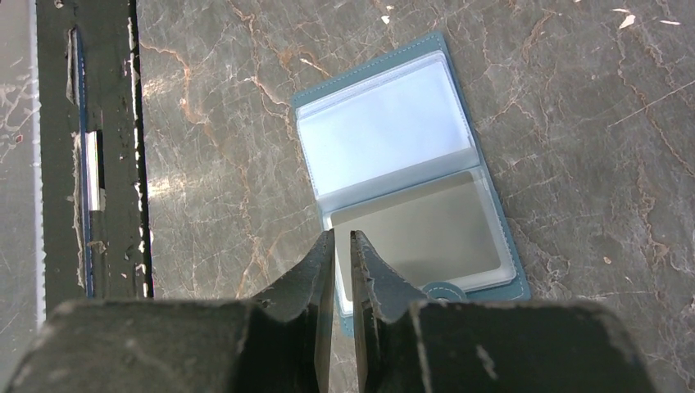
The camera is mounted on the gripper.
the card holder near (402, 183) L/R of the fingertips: right
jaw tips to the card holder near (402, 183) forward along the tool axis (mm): 51
